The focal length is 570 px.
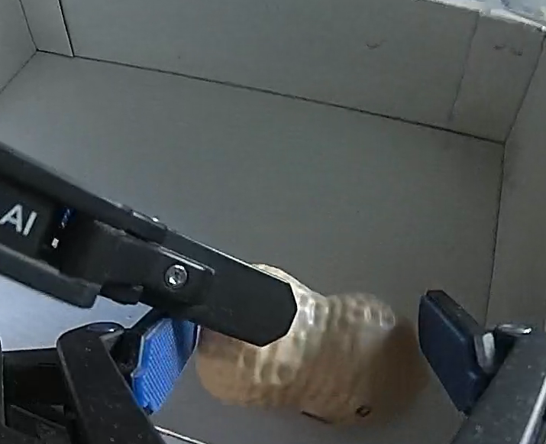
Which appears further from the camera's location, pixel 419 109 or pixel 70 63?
pixel 70 63

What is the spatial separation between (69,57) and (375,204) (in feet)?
0.694

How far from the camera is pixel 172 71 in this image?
31.8 centimetres

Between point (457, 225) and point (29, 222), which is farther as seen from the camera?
point (457, 225)

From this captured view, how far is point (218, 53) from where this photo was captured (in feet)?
0.977

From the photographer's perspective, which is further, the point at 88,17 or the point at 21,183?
the point at 88,17

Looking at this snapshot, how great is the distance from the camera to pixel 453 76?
0.855ft

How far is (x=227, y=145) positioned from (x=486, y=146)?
0.444 feet

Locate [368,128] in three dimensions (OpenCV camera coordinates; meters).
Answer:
(0.050, -0.049, 0.293)

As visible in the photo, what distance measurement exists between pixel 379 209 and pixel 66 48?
0.702ft

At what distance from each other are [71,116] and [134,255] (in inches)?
8.57

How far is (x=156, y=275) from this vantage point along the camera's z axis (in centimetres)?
12.1

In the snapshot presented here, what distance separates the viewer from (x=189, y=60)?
308 mm

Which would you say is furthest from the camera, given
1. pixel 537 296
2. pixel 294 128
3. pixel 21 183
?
pixel 294 128

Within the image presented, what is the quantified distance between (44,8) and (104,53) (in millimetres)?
47

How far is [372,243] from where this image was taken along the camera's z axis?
252 millimetres

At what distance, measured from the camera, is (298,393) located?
0.170 m

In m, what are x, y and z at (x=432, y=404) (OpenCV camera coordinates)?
(0.057, 0.067, 0.193)

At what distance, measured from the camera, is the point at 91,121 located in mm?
302

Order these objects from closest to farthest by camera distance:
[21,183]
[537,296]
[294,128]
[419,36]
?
[21,183], [537,296], [419,36], [294,128]

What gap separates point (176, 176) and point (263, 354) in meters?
0.138

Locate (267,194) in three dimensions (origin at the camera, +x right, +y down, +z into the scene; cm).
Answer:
(-0.3, -1.3, 27.1)

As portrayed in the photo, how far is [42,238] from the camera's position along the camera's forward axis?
0.104m
